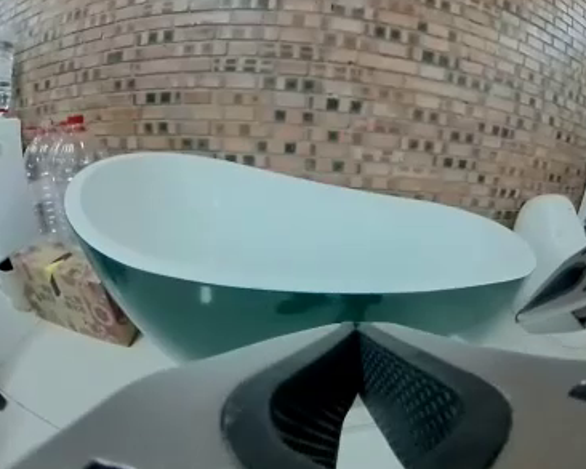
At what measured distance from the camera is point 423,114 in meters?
0.83

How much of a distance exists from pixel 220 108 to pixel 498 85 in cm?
124.1

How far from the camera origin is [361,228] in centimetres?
92.1

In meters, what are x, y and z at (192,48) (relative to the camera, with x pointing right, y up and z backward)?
(-0.434, 0.708, -0.792)

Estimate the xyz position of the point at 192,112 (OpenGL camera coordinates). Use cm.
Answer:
(-42.6, 47.8, -90.9)

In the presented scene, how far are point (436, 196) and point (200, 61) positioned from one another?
118.0 cm

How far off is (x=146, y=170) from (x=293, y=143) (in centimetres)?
54.0

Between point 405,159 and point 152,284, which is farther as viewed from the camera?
point 405,159

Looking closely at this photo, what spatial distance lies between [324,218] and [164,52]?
0.95 metres

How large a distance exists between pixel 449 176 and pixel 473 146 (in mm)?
189

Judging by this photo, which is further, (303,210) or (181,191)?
(303,210)

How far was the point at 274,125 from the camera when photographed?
0.91 m

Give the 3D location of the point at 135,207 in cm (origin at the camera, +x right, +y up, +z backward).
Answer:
(-42.7, 6.2, -62.2)

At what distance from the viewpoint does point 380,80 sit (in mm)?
785

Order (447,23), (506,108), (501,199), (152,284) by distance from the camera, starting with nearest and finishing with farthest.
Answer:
(152,284) → (447,23) → (506,108) → (501,199)

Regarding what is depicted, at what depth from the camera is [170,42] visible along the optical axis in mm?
782

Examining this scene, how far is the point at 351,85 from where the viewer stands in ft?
2.65

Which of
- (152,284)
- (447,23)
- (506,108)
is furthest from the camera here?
(506,108)

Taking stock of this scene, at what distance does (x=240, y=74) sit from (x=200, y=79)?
6.59 inches

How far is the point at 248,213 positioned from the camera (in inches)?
35.02

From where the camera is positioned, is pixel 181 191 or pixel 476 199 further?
pixel 476 199

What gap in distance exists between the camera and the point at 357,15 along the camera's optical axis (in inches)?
26.55

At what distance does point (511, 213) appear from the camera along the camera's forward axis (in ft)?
3.26
